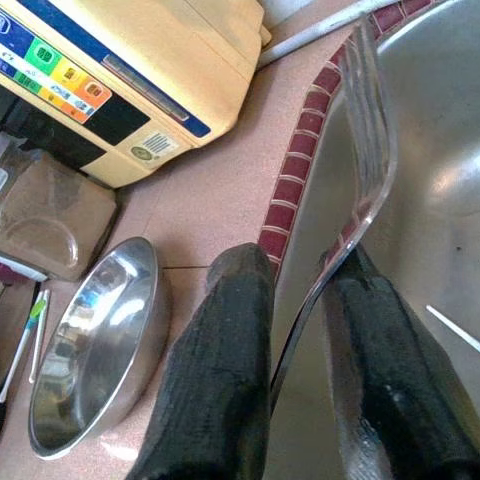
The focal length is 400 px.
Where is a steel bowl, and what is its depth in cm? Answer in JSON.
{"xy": [106, 345], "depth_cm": 32.9}
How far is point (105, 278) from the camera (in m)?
0.34
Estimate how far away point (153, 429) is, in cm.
5.8
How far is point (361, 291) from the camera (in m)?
0.07
